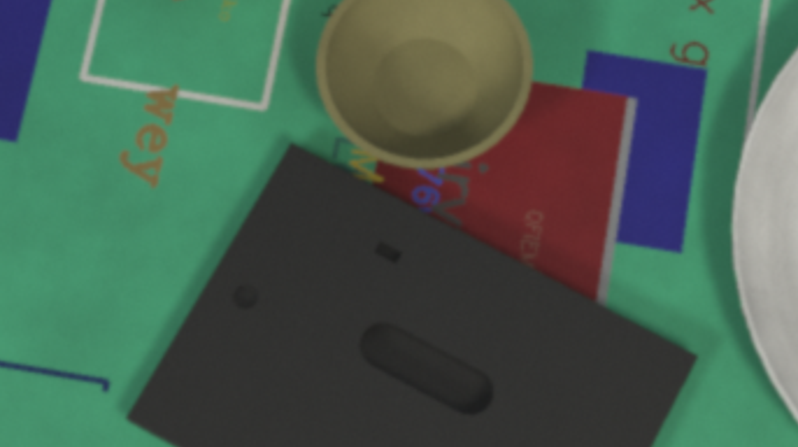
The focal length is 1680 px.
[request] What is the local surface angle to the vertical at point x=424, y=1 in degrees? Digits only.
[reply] 39
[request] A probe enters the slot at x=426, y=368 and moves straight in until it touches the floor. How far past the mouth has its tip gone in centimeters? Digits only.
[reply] 0.9
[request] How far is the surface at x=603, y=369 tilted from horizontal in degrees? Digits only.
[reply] 0
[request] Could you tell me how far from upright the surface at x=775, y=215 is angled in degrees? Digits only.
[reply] 65
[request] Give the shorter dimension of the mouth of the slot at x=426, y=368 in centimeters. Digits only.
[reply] 1.8
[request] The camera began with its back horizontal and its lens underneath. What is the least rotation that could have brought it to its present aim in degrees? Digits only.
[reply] 17
